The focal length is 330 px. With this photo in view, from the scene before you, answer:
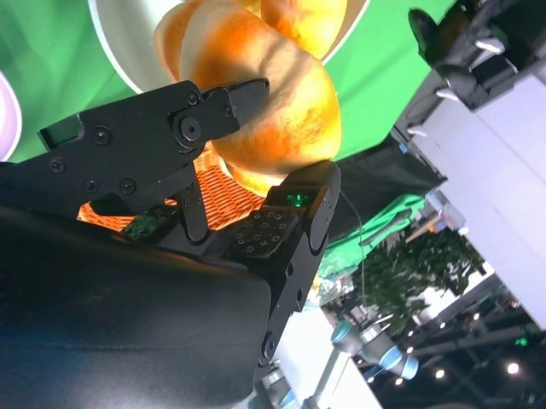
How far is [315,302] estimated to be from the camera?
96.2 centimetres

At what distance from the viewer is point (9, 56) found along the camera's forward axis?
239mm

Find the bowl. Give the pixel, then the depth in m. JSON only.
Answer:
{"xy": [116, 52], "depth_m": 0.193}

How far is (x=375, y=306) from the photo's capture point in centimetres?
392.9

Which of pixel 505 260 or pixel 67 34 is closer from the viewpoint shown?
pixel 67 34

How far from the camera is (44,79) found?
0.863 feet

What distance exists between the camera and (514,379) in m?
3.795

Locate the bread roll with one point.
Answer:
(274, 110)

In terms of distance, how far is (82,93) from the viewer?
0.288 metres

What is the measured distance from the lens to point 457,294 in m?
4.099

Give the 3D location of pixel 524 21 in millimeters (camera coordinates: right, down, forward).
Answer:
(203, -151, 271)

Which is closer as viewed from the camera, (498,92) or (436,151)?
(498,92)

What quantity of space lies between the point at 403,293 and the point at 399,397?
1.630 meters

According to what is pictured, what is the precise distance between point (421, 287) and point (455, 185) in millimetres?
2054

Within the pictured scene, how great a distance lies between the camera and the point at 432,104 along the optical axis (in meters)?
2.313

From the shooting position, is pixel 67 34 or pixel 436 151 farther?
pixel 436 151

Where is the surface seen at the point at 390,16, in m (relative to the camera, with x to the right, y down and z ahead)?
(0.143, -0.241, 0.421)

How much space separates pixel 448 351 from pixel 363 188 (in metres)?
4.802

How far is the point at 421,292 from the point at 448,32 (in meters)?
4.261
